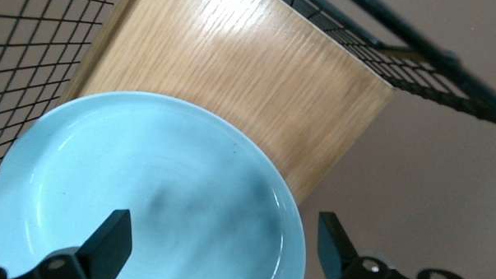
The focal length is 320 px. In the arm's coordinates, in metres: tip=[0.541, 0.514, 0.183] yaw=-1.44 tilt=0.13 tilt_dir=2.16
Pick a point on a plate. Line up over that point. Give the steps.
Plate: at (148, 177)
Going straight down, the gripper lands at: (232, 206)
Error right in the picture: about -0.047 m
Error up in the picture: about 0.016 m
Picture right, in the arm's axes = (cos(yaw), sin(yaw)) = (cos(-1.44), sin(-1.44)) = (0.130, -0.991)
Picture up, in the arm's axes = (-sin(yaw), cos(yaw)) = (0.991, 0.130)
Move = error right * picture right + error up * picture up = -0.047 * (0.130, -0.991) + 0.016 * (0.991, 0.130) = (0.010, 0.049) m
New position = tip + move = (0.541, 0.514) + (0.010, 0.049) = (0.551, 0.563) m
Length of the move = sqrt(0.010^2 + 0.049^2) = 0.050 m
Already lined up (within 0.02 m)? 0.050 >= 0.02, so no
